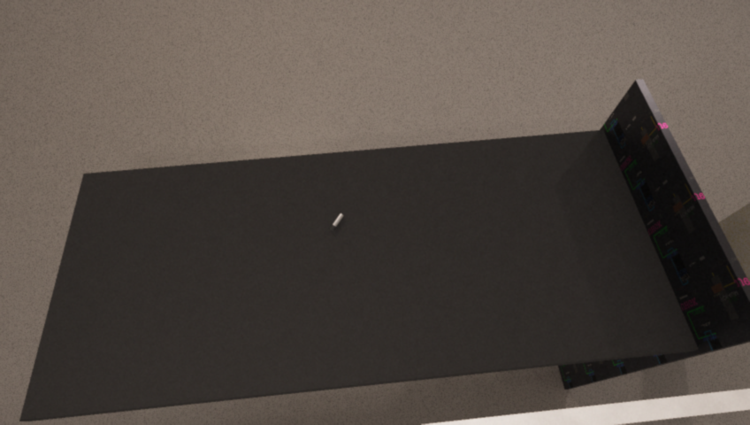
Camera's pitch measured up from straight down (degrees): 28
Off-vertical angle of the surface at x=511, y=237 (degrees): 90
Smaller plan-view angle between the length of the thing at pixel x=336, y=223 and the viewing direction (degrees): 32
